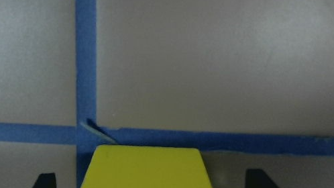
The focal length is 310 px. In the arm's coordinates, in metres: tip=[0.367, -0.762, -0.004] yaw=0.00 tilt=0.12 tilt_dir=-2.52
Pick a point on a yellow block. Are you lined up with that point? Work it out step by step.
Yellow block: pixel (148, 185)
Going straight down, the gripper lands at: (148, 174)
Error right in the picture ≈ 0.000 m
Error up in the picture ≈ 0.013 m, ignoring height (the point only appears below the landing spot because of the viewpoint)
Picture right, in the arm's axes = (cos(yaw), sin(yaw)) = (cos(0.00), sin(0.00)) = (1.000, 0.000)
Picture up, in the arm's axes = (-sin(yaw), cos(yaw)) = (0.000, 1.000)
Move = error right * picture right + error up * picture up = 0.000 * (1.000, 0.000) + 0.013 * (0.000, 1.000) = (0.000, 0.013) m
Goal = tip + move = (0.367, -0.762) + (0.000, 0.013) = (0.367, -0.749) m
Length of the move = sqrt(0.000^2 + 0.013^2) = 0.013 m
Lined up (within 0.02 m)? 0.013 < 0.02, so yes
